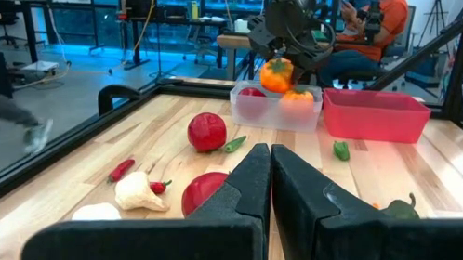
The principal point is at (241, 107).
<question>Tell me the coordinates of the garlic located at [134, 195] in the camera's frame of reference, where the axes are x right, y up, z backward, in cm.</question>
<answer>[-12.6, -10.3, -35.1]</answer>
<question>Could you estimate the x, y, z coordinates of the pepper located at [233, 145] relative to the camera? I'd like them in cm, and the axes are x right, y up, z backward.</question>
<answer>[-1.4, -6.6, -52.0]</answer>
